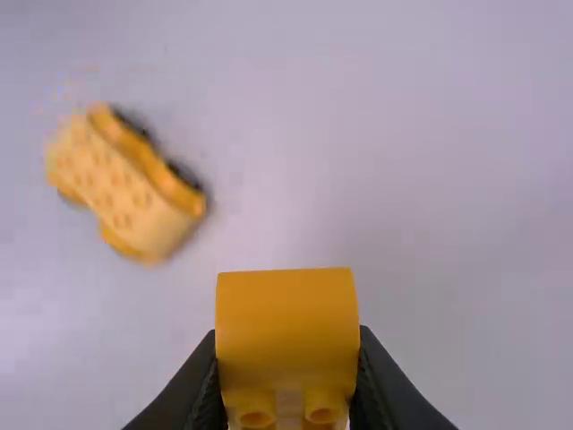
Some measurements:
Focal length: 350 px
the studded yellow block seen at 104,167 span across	5.1 centimetres.
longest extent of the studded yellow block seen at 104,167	9.2 centimetres.
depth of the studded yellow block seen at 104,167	19.4 centimetres.
